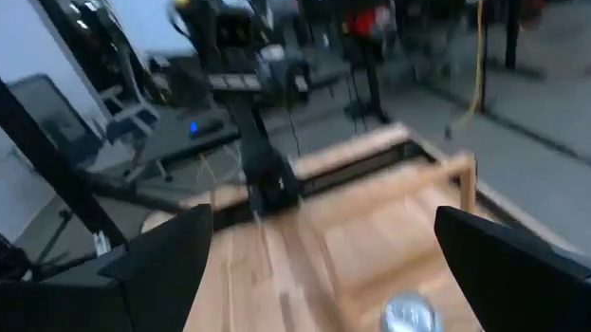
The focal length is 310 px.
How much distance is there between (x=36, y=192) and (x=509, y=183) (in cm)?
388.8

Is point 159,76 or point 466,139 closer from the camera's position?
point 159,76

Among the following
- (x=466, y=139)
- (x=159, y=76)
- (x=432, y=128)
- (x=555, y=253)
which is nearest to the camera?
(x=555, y=253)

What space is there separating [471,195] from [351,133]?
7.158 feet

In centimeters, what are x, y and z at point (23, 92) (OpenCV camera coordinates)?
(-220.4, -59.5, 251.4)

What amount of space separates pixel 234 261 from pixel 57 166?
372 millimetres

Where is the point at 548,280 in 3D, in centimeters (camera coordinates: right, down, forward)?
(5.3, 2.4, 6.3)

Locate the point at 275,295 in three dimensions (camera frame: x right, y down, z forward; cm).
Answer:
(-3.4, 22.5, 53.6)

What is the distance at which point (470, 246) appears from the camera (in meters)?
0.09

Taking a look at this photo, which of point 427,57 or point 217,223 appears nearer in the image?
point 217,223

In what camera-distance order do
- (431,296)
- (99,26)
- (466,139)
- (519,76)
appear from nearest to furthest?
(431,296), (466,139), (519,76), (99,26)

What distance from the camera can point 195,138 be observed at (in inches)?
42.19

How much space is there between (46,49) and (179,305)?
11.971ft

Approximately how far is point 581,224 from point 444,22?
1.53 meters

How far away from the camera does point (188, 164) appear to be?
2988mm

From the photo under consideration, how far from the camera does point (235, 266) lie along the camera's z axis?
620 mm

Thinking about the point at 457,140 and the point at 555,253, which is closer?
the point at 555,253

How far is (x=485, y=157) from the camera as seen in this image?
1.92 metres

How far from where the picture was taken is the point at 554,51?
2799 millimetres

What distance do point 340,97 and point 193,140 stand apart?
2529 millimetres

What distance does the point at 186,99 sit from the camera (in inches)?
13.10

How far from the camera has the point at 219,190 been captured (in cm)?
87.2

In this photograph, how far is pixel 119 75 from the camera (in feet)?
10.27
